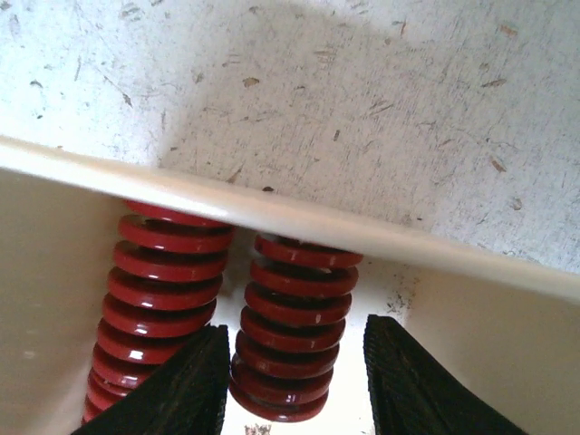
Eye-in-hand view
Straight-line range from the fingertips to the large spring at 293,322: 1.0cm.
